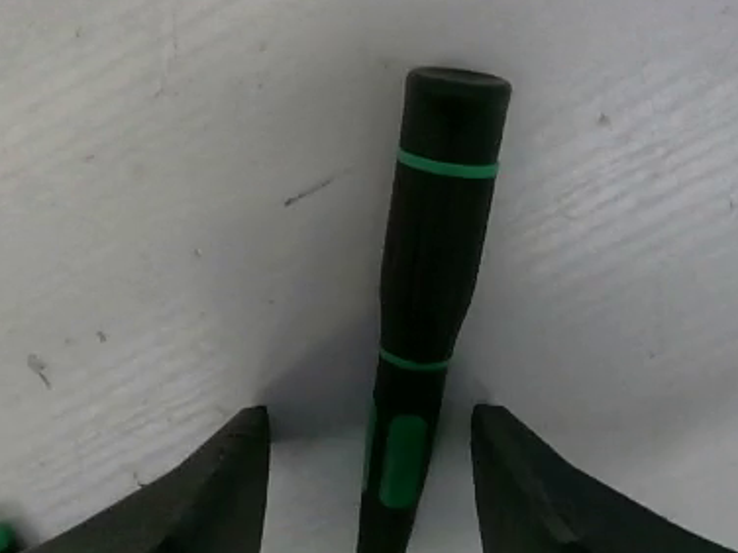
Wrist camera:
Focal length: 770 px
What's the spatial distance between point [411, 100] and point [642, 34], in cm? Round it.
4

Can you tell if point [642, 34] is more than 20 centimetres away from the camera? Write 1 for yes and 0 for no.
0

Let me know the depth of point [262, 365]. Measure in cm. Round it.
15

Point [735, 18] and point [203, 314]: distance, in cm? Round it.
10

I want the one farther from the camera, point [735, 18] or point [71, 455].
point [71, 455]

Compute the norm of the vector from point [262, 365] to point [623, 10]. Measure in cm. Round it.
9

